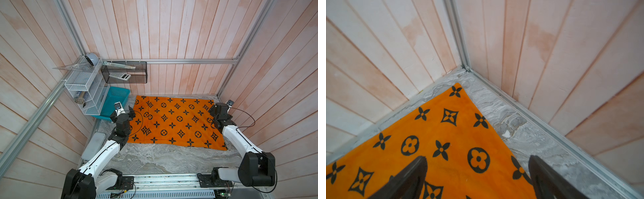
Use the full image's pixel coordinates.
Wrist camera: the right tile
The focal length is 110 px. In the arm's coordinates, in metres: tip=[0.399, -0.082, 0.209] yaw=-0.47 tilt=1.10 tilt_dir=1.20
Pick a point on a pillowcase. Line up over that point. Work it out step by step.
Pillowcase: pixel (446, 137)
Going straight down, the gripper lands at: (497, 177)
Offset right in the picture ≈ -0.136 m
Offset up in the picture ≈ 0.086 m
Picture right, in the arm's axes = (cos(yaw), sin(yaw)) = (cos(-0.47), sin(-0.47)) = (0.892, -0.453)
Picture up, in the arm's axes = (-sin(yaw), cos(yaw)) = (0.453, 0.892)
Move = offset right × picture right + offset up × picture up = -0.136 × (0.892, -0.453) + 0.086 × (0.453, 0.892) = (-0.082, 0.138) m
New position = tip + move = (0.399, -0.082) + (-0.082, 0.138) = (0.317, 0.056) m
Distance to move = √((-0.082)² + 0.138²) = 0.161 m
Already lined up (within 0.02 m)? 0.161 ≥ 0.02, so no
